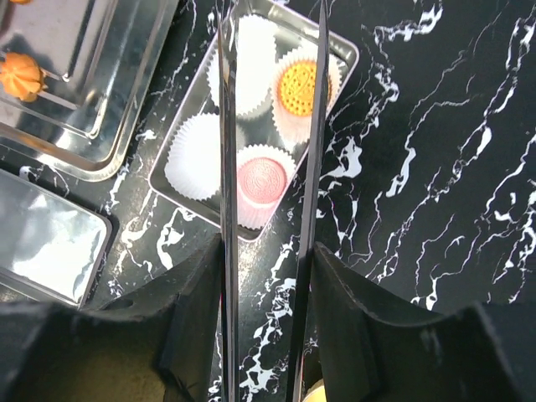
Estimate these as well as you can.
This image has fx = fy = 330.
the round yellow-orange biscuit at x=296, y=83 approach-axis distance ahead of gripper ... 19.6 centimeters.
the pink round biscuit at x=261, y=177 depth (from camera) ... 32.2 centimeters.
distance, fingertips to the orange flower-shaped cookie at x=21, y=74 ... 34.0 centimeters.
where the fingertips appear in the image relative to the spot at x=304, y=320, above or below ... Above.
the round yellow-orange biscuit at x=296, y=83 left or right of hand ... Right.
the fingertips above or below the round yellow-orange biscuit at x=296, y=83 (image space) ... Below.
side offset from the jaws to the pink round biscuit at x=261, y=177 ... 0.7 centimeters to the left.
